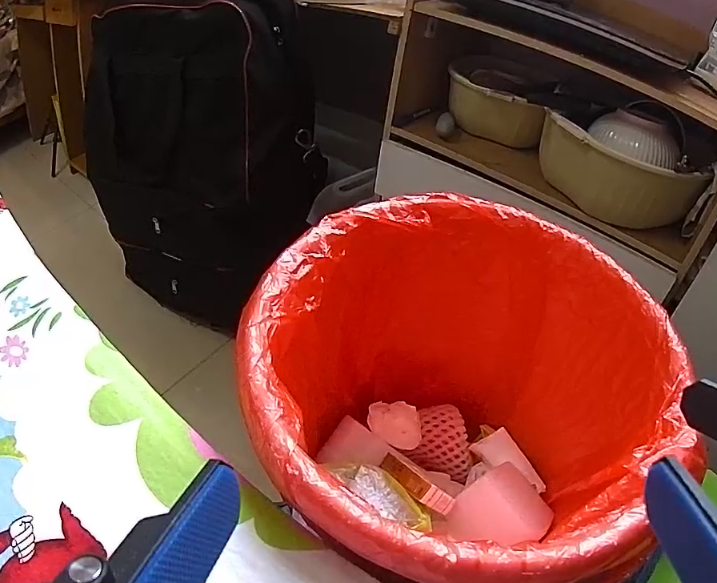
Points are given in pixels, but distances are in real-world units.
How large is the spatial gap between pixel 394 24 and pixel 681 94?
41.1 centimetres

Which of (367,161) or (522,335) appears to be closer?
(522,335)

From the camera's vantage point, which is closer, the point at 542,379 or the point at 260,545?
the point at 260,545

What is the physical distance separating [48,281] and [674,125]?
766 millimetres

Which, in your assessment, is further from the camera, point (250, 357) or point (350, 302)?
point (350, 302)

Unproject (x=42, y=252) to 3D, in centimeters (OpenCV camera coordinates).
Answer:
(-97.0, -13.3, 127.5)

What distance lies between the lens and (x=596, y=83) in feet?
2.030

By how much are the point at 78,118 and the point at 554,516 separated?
1.783 m

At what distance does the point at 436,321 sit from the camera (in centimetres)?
39.4

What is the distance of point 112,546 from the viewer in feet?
0.625

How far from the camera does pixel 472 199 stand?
1.126 ft

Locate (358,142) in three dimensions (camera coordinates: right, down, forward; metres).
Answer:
(-0.006, -0.340, 1.092)

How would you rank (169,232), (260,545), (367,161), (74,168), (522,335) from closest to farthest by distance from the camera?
(260,545) < (522,335) < (169,232) < (367,161) < (74,168)

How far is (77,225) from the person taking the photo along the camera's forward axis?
1370 millimetres

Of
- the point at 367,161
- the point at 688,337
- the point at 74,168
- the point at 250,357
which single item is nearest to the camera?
the point at 250,357

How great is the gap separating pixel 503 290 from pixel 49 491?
0.340 m

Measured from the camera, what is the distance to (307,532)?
214mm

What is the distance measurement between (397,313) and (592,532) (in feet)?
0.757

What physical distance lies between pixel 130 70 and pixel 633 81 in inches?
30.98

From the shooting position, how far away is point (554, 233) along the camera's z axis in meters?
0.332

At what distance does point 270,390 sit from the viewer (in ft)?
0.739

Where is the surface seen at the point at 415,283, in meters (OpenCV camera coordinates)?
(0.043, -0.006, 0.367)

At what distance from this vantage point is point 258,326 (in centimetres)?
25.2
